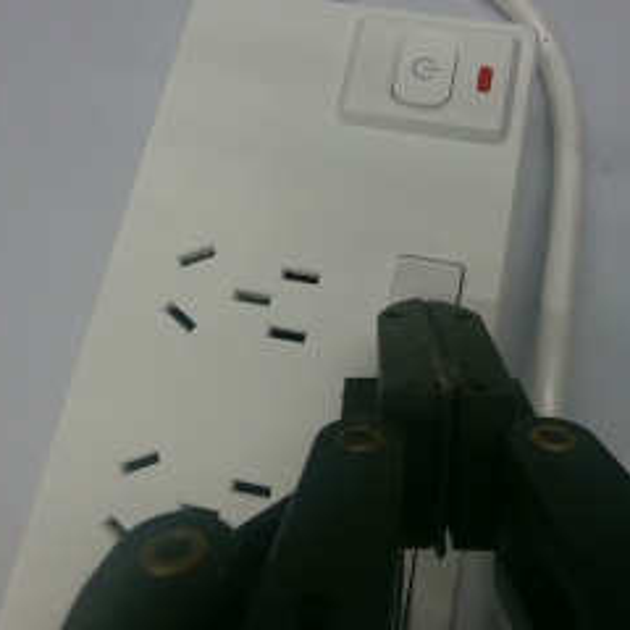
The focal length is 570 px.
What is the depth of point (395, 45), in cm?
12.9
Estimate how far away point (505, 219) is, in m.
0.120
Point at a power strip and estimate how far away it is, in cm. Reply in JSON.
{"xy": [324, 203], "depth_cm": 12.3}
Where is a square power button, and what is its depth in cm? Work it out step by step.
Position in the image: (431, 77)
Edge pixels: (350, 65), (513, 89)
Span in the image = √((513 - 350)² + (89 - 65)²) = 165 px
Actual span ≈ 3.7 cm
Distance from the camera = focal length × actual span / span in the image = 570 × 3.7 / 165 = 12.8 cm
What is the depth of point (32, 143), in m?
0.159
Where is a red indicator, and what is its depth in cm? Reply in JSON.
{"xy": [484, 74], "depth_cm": 12.6}
